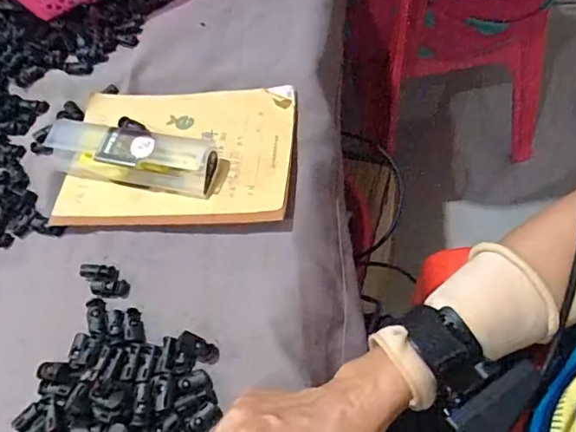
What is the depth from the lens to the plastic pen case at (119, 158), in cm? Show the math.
Edges: (42, 141), (215, 172)
True size parallel to the image plane ~ 15.6 cm
Size in the image = sqrt((215 - 42)**2 + (172 - 141)**2) = 176 px
Focal length ~ 510 px
Depth = focal length * true size / size in the image = 510 * 15.6 / 176 = 45.2 cm
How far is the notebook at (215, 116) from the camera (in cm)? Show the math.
Edges: (65, 175), (292, 168)
True size parallel to the image plane ~ 20.8 cm
Size in the image = sqrt((292 - 65)**2 + (175 - 168)**2) = 227 px
Depth = focal length * true size / size in the image = 510 * 20.8 / 227 = 46.7 cm
